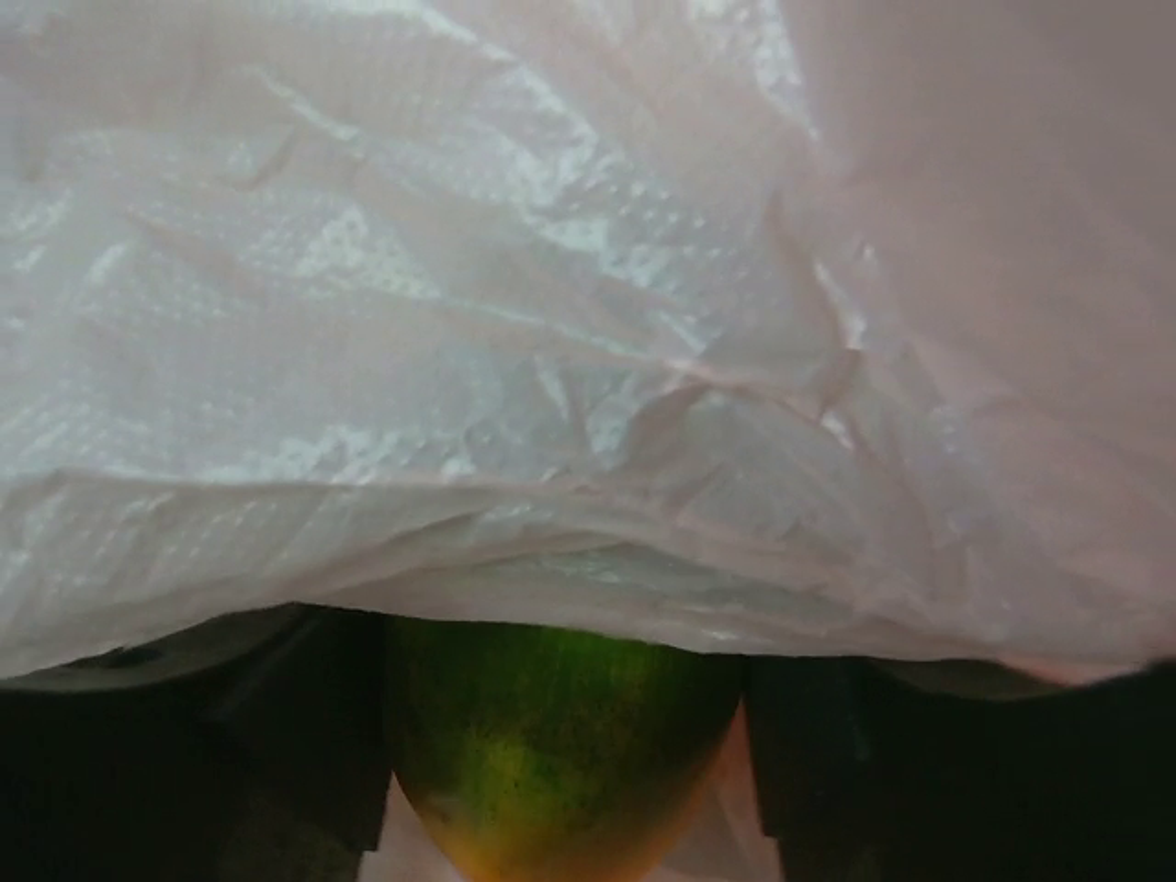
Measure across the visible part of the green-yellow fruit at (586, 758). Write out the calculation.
True span ≈ 4.5 cm
Endpoints: (389, 746), (708, 766)
Span in pixels = √((708 - 389)² + (766 - 746)²) = 320 px
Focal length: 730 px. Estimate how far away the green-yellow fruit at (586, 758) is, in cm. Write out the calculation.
Distance = focal length × true span / span in pixels = 730 × 4.5 / 320 = 10.3 cm
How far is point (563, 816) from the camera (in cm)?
9.5
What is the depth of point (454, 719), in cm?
9.9
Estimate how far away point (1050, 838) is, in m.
0.033
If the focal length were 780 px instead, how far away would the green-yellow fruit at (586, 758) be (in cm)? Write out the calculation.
Distance = focal length × true span / span in pixels = 780 × 4.5 / 320 = 11.0 cm
